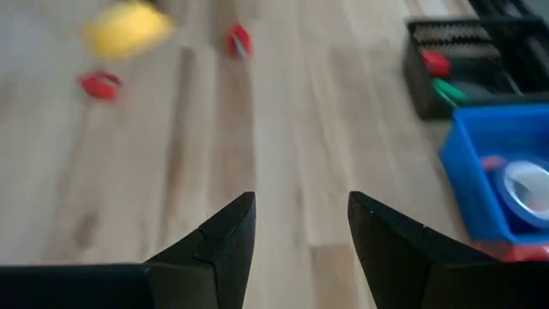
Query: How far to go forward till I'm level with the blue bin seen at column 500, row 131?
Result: About 0.160 m, forward only.
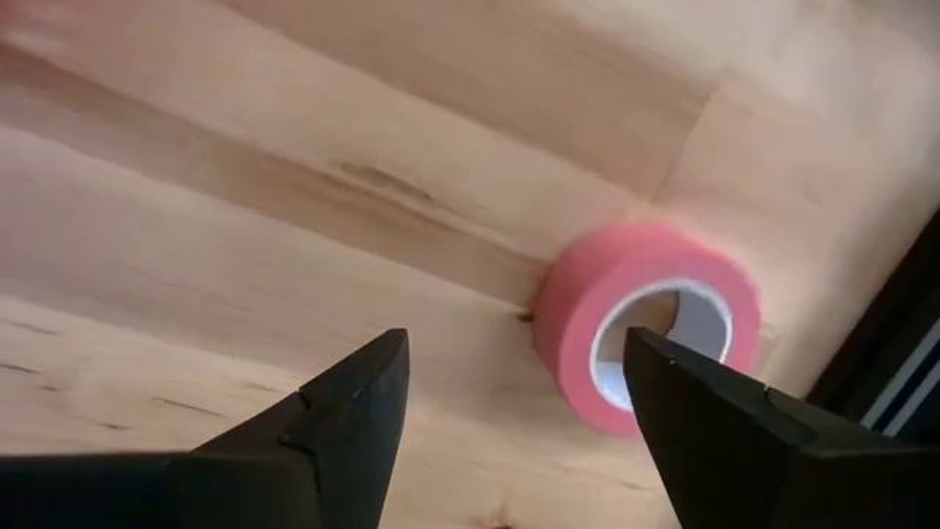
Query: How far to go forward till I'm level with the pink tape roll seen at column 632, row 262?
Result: About 0.026 m, forward only.
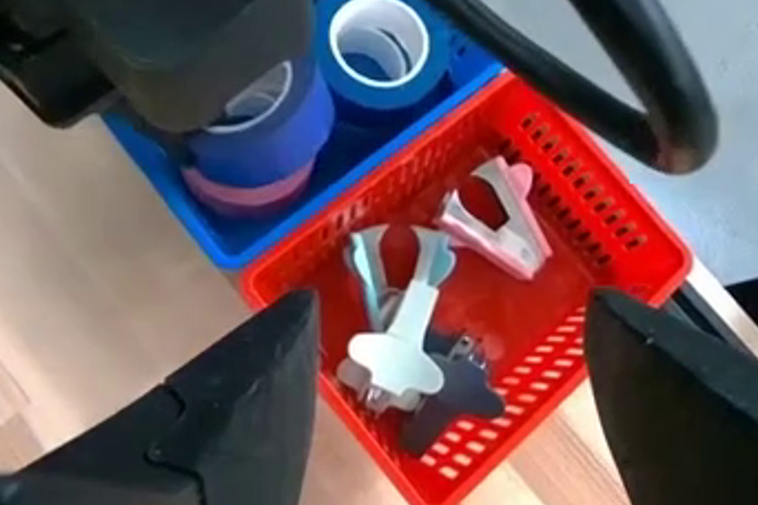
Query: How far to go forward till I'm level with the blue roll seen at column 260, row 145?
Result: About 0.150 m, forward only.
